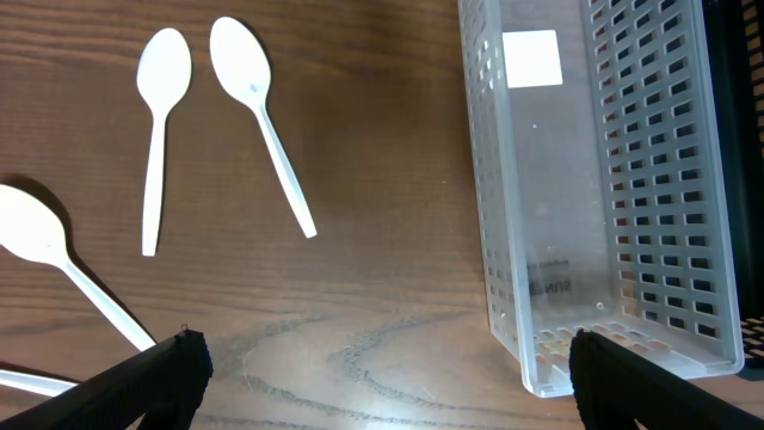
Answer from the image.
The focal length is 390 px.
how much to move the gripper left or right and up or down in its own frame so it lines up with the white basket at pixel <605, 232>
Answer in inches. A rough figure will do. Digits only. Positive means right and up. 7, -3
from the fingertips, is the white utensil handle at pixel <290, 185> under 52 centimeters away yes
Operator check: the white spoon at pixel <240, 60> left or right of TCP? left
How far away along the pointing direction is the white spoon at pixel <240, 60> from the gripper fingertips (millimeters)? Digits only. 240
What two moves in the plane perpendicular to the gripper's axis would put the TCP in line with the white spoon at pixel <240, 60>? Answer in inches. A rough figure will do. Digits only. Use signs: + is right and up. -4, 2
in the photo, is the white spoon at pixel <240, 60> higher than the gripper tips yes
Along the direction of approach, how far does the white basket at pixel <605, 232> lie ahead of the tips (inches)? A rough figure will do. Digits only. 8
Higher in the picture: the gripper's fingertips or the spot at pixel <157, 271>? the spot at pixel <157, 271>
